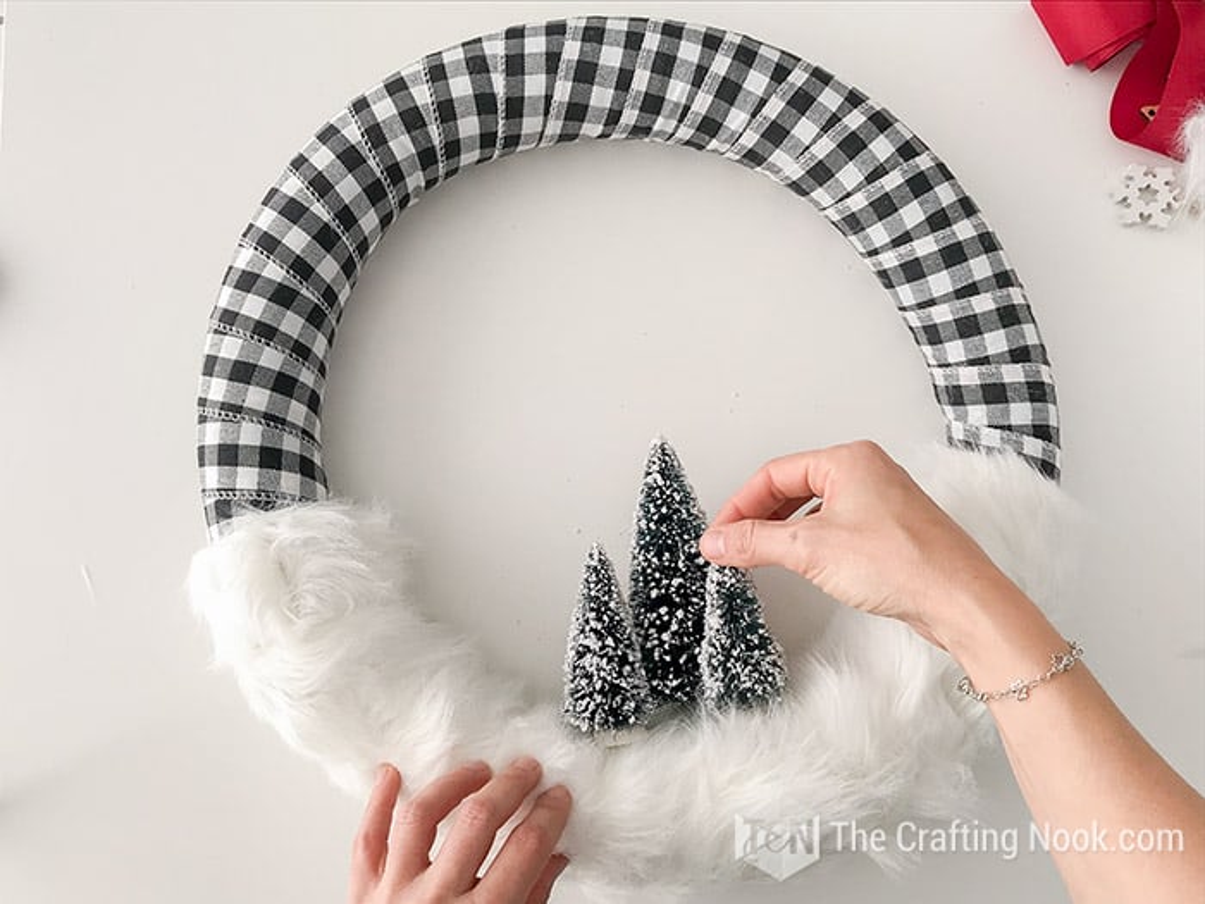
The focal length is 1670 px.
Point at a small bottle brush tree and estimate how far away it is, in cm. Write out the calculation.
Position in the image: (667, 577)
Edges: (663, 439), (673, 701)
Size in the image = √((673 − 663)² + (701 − 439)²) = 262 px
Real size ≈ 11.2 cm
Depth = focal length × real size / size in the image = 1670 × 11.2 / 262 = 71.4 cm
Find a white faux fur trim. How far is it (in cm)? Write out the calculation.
Position in the image: (665, 784)
Edges: (217, 660), (982, 708)
Size in the image = √((982 − 217)² + (708 − 660)²) = 767 px
Real size ≈ 31.9 cm
Depth = focal length × real size / size in the image = 1670 × 31.9 / 767 = 69.5 cm
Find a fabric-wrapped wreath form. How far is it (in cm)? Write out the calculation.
Position in the image: (350, 555)
Edges: (212, 348), (1052, 569)
Size in the image = √((1052 − 212)² + (569 − 348)²) = 869 px
Real size ≈ 37.6 cm
Depth = focal length × real size / size in the image = 1670 × 37.6 / 869 = 72.3 cm
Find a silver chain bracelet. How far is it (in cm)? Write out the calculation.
Position in the image: (1023, 684)
Edges: (968, 696), (1083, 653)
Size in the image = √((1083 − 968)² + (696 − 653)²) = 123 px
Real size ≈ 4.5 cm
Depth = focal length × real size / size in the image = 1670 × 4.5 / 123 = 61.1 cm
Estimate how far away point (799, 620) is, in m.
0.761
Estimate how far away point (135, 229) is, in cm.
77.0
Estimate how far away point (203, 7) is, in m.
0.791
